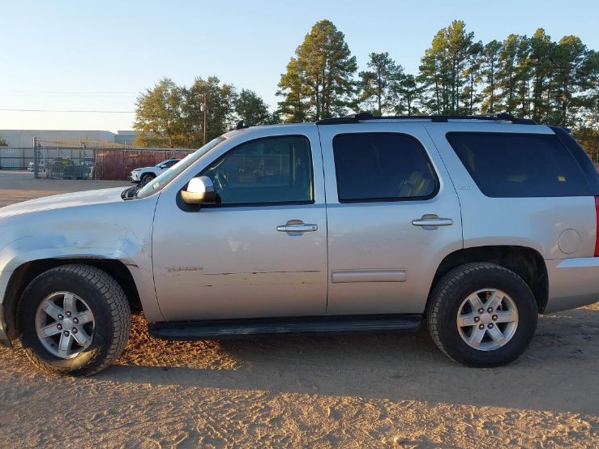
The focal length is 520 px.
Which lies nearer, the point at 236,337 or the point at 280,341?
the point at 236,337

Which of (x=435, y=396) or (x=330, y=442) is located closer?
(x=330, y=442)

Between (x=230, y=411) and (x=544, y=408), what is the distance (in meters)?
2.03

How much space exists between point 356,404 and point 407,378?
23.1 inches

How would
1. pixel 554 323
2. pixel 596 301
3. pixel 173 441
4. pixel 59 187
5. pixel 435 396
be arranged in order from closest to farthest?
pixel 173 441, pixel 435 396, pixel 596 301, pixel 554 323, pixel 59 187

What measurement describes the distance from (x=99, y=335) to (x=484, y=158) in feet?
10.6

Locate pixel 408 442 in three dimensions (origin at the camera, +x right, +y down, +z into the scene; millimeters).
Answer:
(619, 1232, 2972)

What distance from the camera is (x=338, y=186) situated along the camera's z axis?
12.9 ft

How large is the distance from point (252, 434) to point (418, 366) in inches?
63.2

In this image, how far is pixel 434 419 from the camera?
3.24 metres

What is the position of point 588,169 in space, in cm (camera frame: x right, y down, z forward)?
(232, -44, 420)

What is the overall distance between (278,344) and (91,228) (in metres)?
1.85

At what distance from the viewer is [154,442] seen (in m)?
2.92

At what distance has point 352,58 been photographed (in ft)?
163

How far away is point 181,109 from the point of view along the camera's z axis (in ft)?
204

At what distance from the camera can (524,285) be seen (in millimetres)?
3979

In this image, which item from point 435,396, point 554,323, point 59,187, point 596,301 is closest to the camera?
point 435,396

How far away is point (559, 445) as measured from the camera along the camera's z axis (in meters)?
2.96

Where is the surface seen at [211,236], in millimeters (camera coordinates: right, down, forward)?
(-634, 84, 3738)

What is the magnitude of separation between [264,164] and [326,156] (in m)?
0.52

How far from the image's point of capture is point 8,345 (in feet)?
13.0

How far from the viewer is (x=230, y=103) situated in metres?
62.4

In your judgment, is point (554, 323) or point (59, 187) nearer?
point (554, 323)
